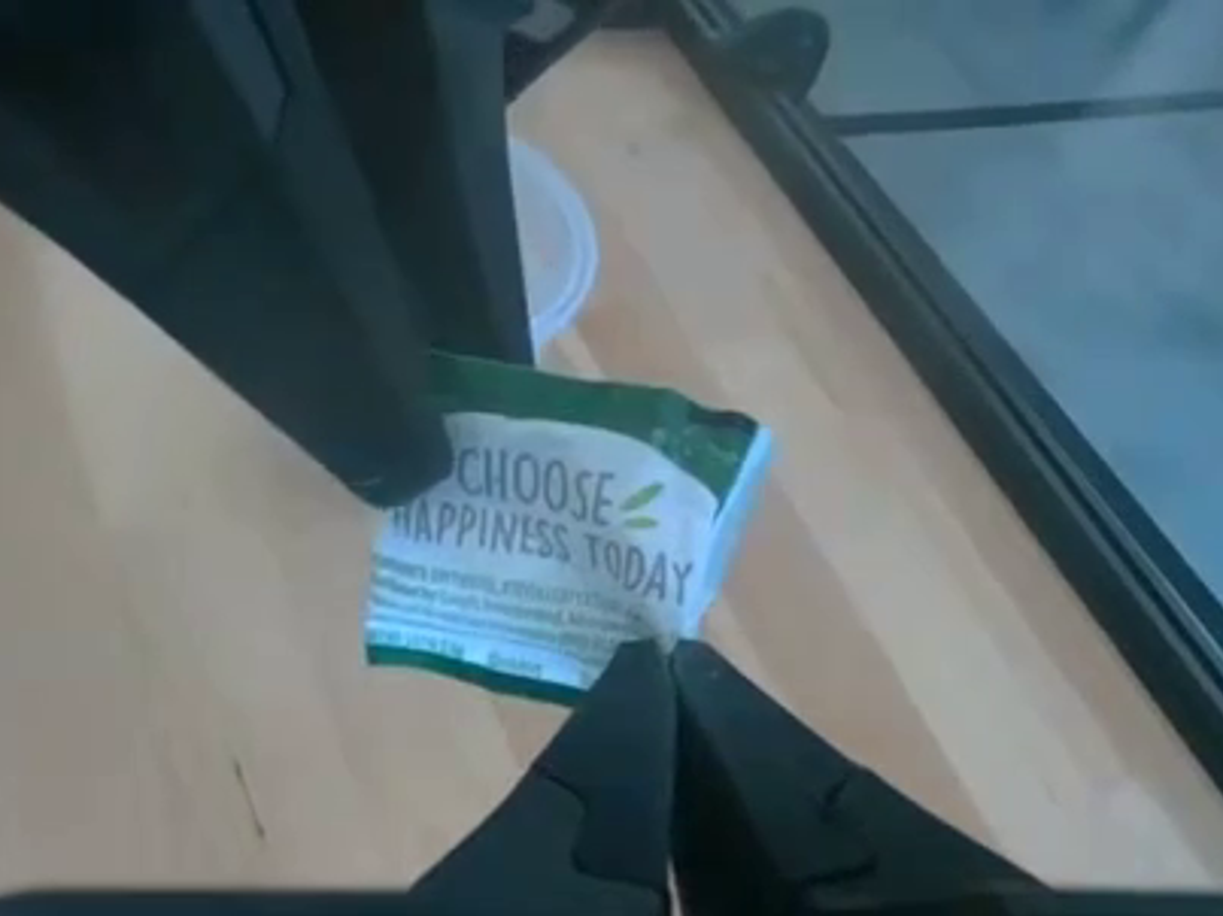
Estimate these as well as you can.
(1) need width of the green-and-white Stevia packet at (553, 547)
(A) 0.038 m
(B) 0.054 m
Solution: (A)
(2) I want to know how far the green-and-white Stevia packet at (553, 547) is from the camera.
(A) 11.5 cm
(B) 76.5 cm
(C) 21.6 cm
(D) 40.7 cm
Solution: (A)
